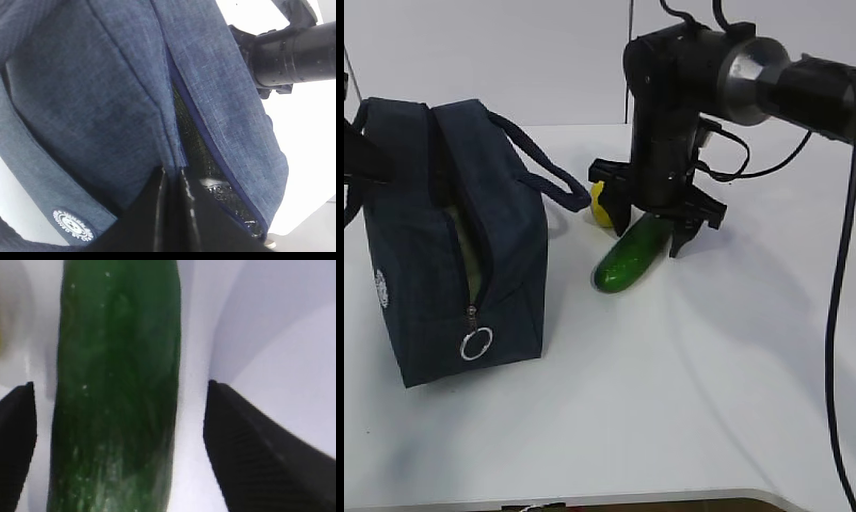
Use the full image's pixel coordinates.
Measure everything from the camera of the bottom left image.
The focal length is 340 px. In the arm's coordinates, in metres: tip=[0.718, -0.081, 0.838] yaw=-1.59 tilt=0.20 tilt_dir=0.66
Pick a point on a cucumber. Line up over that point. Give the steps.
Cucumber: pixel (117, 356)
Going straight down, the gripper lands at: (118, 407)
Gap right in the image ~ 0.001 m
Gap up in the image ~ 0.025 m
Image right, in the arm's axes = (cos(yaw), sin(yaw)) = (cos(-1.59), sin(-1.59)) = (-0.019, -1.000)
Image up, in the arm's axes = (-sin(yaw), cos(yaw)) = (1.000, -0.019)
Move = gap right * image right + gap up * image up = 0.001 * (-0.019, -1.000) + 0.025 * (1.000, -0.019) = (0.025, -0.001) m
Goal = tip + move = (0.718, -0.081) + (0.025, -0.001) = (0.743, -0.082) m
Distance to move = sqrt(0.025**2 + (-0.001)**2) = 0.025 m
Lined up already (within 0.02 m)? 0.025 >= 0.02, so no
